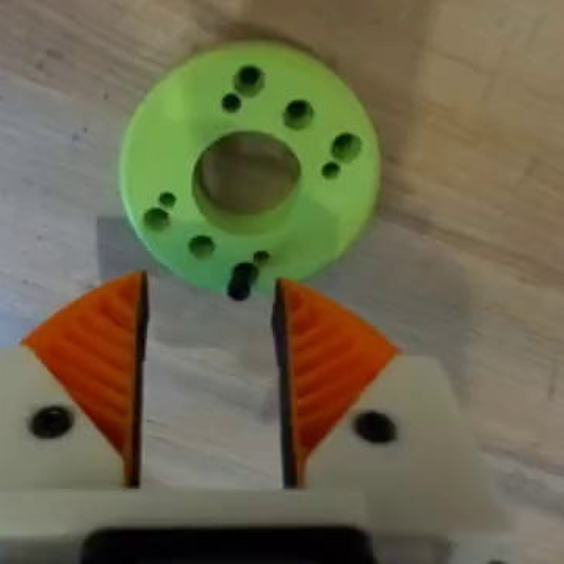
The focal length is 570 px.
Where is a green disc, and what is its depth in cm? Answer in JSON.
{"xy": [251, 88], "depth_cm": 18.3}
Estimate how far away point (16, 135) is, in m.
0.212
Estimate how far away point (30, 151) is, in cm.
21.4
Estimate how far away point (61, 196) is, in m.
0.223
